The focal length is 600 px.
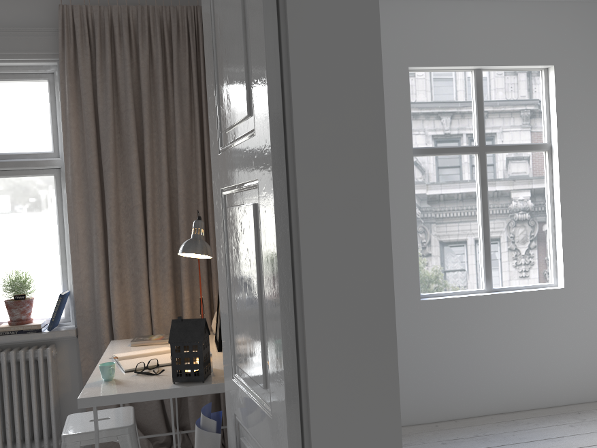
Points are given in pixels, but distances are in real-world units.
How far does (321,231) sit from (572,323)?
331 cm

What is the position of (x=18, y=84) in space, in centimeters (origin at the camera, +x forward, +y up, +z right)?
(354, 81, -164)

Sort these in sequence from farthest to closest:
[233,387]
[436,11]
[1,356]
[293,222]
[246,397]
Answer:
[436,11] → [1,356] → [233,387] → [246,397] → [293,222]

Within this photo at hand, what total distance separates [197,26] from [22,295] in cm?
183

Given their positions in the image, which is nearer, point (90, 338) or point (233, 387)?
point (233, 387)

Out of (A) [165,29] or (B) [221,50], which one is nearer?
(B) [221,50]

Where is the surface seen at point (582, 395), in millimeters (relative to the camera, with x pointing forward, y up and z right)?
(4123, -1173, 1944)

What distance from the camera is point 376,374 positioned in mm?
1450

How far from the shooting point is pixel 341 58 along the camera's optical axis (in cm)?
143

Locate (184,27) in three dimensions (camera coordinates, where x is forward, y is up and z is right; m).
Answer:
(3.52, 1.14, -0.66)

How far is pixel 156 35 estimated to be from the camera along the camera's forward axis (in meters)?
3.49

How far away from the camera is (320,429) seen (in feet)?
4.67

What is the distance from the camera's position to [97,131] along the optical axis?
3.45 meters

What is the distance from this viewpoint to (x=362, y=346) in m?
1.44

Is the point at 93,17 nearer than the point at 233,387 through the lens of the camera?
No

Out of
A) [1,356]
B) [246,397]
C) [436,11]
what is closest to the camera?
[246,397]

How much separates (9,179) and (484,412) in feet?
10.9

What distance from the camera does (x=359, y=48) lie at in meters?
1.44

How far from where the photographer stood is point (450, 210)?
750cm

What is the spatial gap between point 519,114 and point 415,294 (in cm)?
468

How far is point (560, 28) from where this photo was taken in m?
4.08

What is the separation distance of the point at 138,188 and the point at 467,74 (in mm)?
5362

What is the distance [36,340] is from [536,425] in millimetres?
3039
